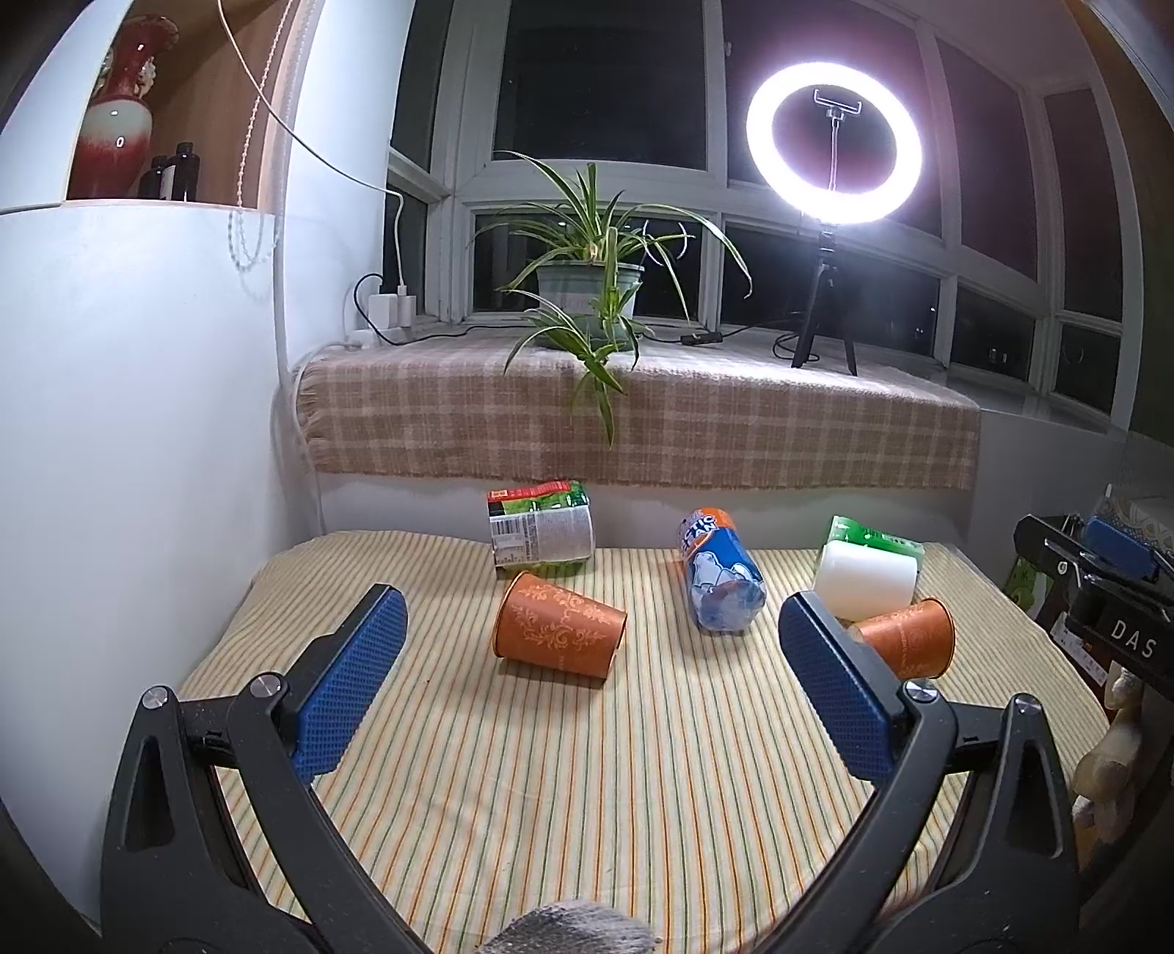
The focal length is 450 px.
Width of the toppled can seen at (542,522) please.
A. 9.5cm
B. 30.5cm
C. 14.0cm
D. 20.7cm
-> A
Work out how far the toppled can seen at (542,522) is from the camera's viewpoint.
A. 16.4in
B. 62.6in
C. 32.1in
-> A
